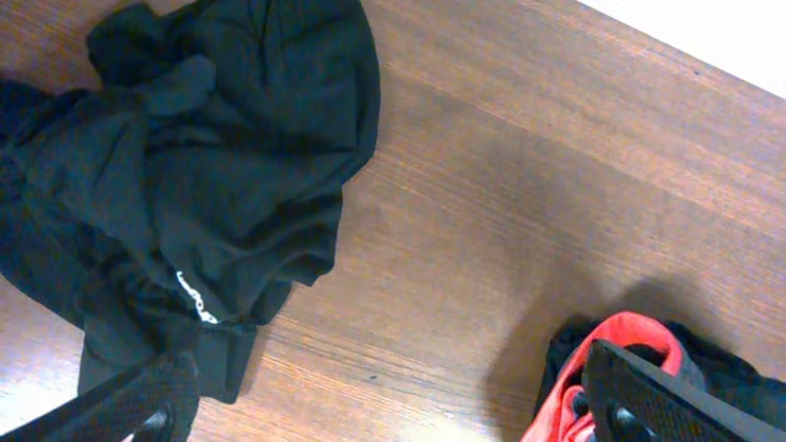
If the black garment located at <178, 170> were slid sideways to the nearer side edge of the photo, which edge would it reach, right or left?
left
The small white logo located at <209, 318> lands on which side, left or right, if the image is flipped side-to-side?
right
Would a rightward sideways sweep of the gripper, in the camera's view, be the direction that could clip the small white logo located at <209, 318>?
no
